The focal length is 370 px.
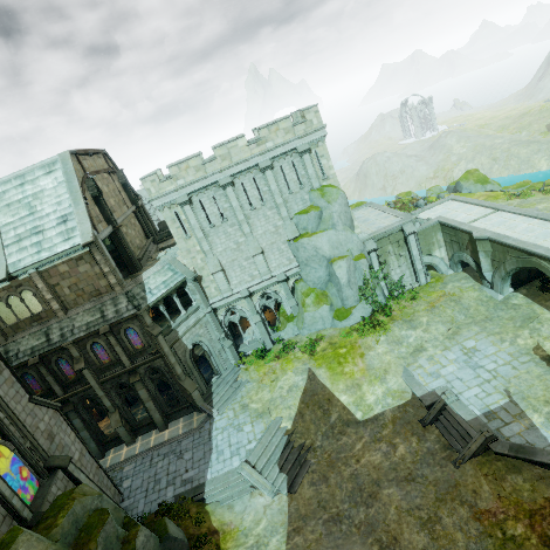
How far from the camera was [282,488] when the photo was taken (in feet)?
70.3

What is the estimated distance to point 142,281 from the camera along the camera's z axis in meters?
26.9

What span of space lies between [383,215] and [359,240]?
5.74 meters

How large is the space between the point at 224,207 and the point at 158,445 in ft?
58.6

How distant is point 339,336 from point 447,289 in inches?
393

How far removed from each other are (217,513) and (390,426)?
1092 cm

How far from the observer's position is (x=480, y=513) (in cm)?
1696

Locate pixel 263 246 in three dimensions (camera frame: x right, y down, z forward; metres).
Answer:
(-0.90, -2.32, 29.57)

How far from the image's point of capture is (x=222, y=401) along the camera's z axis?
93.9 ft

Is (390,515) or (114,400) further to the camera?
(114,400)

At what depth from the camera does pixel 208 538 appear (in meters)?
19.7

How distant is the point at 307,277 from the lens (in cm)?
3023

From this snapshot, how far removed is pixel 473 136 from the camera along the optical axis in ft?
255

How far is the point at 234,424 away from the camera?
2633 centimetres

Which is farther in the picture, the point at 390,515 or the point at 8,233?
the point at 8,233

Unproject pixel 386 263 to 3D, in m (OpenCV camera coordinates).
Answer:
(9.36, -0.99, 31.52)

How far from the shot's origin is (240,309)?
3113cm

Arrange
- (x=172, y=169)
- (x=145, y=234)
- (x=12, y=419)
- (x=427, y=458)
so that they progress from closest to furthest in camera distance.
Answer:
(x=12, y=419), (x=427, y=458), (x=172, y=169), (x=145, y=234)

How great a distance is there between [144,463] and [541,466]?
23.2 metres

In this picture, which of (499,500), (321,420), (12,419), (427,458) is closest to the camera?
(499,500)

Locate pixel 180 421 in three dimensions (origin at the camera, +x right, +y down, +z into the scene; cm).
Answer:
(-704, 1090, 2828)

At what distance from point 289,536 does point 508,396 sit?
1349 cm

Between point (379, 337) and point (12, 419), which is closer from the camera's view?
point (12, 419)
